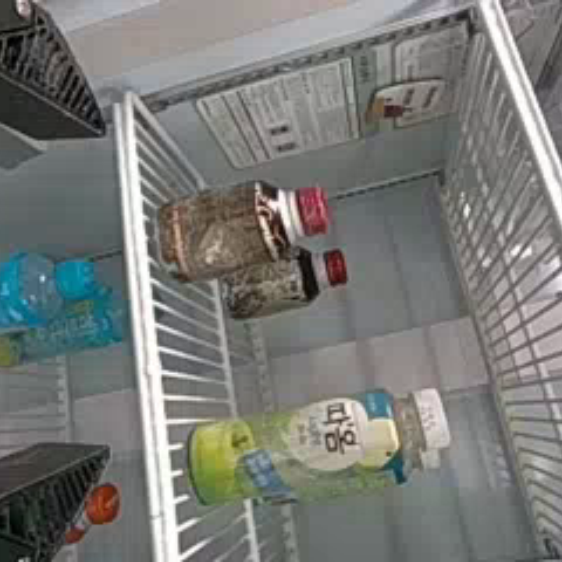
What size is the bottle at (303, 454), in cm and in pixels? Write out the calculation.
Real size ≈ 17.7 cm
Opposite edges: (190, 477), (447, 426)
Size in pixels = √((447 − 190)² + (477 − 426)²) = 262 px
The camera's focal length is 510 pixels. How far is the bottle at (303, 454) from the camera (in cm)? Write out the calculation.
Depth = focal length × real size / size in pixels = 510 × 17.7 / 262 = 34.5 cm
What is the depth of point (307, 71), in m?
0.43
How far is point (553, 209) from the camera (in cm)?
31.1
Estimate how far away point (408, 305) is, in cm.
65.6
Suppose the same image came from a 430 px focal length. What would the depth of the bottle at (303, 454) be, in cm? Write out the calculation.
Depth = focal length × real size / size in pixels = 430 × 17.7 / 262 = 29.0 cm
